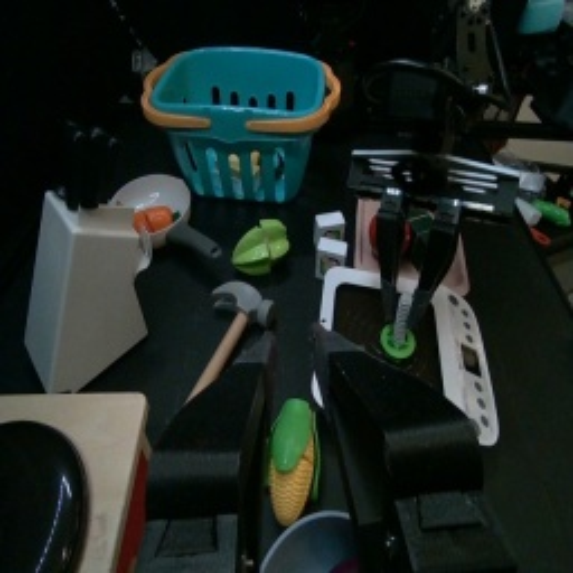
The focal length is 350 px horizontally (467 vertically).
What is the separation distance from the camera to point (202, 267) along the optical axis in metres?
0.472

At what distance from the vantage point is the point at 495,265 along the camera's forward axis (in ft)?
1.589

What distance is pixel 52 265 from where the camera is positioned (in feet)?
1.050

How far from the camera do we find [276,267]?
1.557 ft

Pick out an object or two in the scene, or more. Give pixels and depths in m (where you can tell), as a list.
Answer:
- corn cob (292, 451): 0.285 m
- teal basket (240, 108)

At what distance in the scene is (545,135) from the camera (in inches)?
26.95

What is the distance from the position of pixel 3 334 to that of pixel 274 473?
0.351 meters

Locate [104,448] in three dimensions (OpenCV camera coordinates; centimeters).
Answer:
(-11.4, 7.4, 21.7)

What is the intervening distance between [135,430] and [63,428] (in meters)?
0.045

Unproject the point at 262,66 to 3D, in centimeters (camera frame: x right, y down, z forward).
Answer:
(-4.2, -28.5, 59.3)

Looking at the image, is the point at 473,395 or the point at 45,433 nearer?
the point at 45,433

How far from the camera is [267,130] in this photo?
453mm

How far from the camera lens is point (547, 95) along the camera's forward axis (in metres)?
0.710

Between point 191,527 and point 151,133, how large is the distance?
0.705m

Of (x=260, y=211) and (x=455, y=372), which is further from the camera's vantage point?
(x=260, y=211)

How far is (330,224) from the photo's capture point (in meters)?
0.473

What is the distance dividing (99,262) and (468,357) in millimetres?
375

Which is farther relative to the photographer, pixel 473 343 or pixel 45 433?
pixel 473 343
